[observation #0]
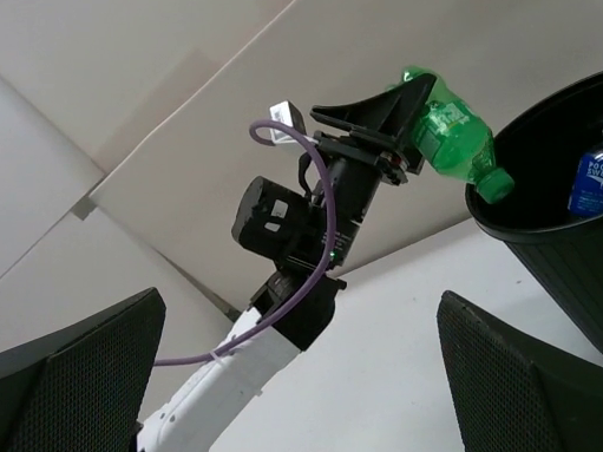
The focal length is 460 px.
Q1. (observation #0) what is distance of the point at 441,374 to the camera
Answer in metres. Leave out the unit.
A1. 0.699

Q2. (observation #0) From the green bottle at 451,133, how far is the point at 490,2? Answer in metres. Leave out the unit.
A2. 0.395

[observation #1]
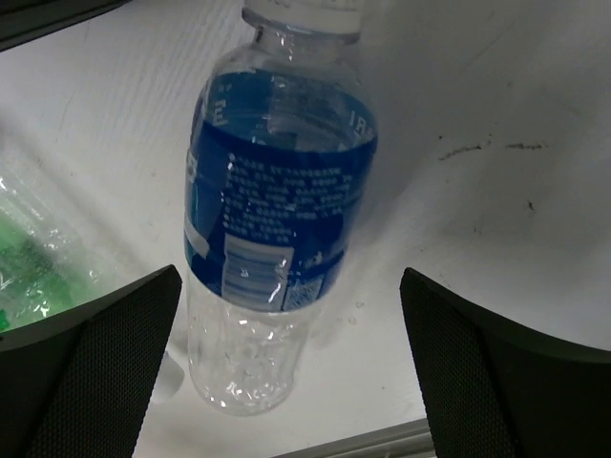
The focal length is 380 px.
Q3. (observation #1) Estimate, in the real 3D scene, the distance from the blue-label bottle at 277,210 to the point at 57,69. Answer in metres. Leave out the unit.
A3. 0.143

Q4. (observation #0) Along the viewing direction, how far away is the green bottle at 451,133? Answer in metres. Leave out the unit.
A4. 0.420

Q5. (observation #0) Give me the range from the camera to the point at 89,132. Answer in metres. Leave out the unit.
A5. 1.064

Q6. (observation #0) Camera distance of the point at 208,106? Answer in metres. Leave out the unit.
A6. 0.905

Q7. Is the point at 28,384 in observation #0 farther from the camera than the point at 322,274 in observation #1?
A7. no

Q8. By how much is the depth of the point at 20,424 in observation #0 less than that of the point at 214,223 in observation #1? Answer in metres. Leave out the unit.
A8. 0.035

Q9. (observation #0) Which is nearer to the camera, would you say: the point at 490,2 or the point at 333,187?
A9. point at 333,187

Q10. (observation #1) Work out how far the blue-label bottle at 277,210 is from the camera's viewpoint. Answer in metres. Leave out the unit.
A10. 0.108

